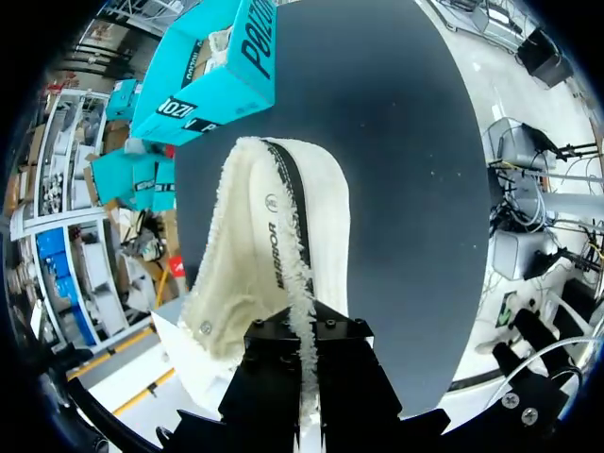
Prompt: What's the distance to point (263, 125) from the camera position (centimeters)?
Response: 33.3

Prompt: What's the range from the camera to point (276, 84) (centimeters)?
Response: 31.3

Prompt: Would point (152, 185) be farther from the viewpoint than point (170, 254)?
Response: no

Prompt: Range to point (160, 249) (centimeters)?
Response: 138.8

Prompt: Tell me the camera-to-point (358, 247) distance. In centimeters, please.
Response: 31.6

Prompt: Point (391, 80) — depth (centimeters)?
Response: 25.4

